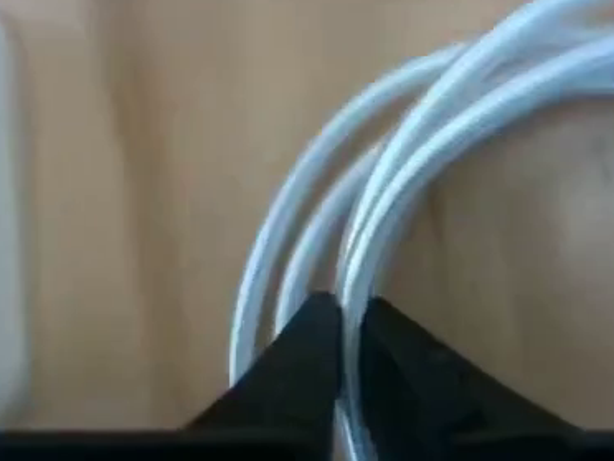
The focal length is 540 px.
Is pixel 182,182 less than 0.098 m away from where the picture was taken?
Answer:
no
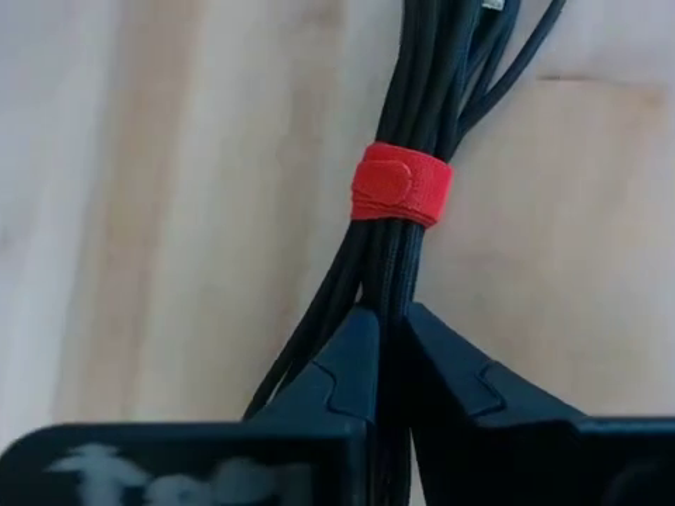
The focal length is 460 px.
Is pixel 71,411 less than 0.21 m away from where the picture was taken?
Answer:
yes
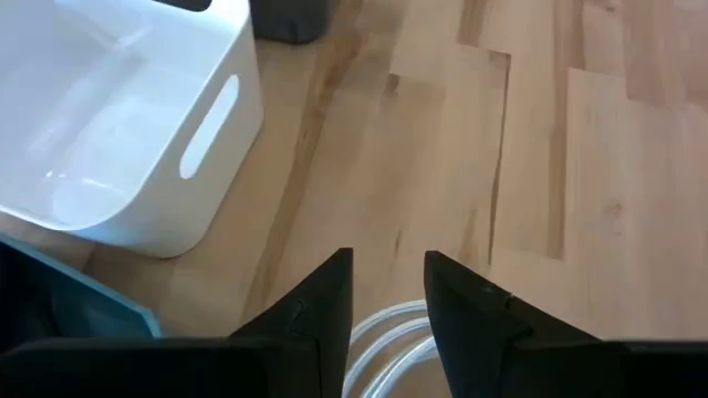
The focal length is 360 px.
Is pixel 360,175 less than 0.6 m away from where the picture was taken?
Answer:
yes
